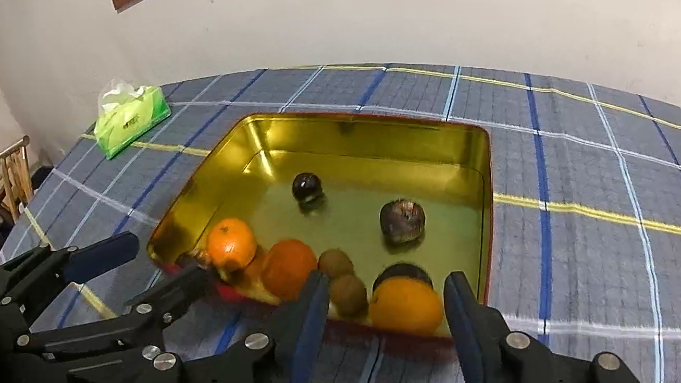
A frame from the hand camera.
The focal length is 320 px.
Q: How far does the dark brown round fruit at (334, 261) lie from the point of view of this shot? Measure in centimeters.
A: 20.7
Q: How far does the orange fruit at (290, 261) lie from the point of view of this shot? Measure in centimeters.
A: 19.4
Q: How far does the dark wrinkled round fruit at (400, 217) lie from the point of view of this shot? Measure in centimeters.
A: 23.3
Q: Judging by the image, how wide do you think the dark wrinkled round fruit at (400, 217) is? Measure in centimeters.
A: 3.3
